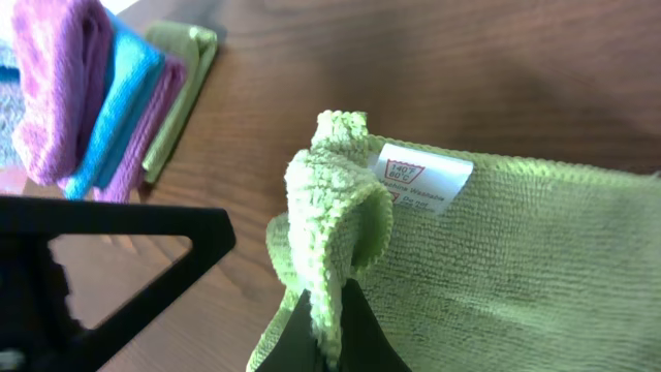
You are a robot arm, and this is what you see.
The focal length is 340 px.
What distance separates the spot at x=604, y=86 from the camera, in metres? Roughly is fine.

0.13 meters

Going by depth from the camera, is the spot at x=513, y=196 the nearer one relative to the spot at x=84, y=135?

yep

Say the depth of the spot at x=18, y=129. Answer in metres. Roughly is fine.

0.30 meters

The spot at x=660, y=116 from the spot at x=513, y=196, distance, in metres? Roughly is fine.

0.06 meters

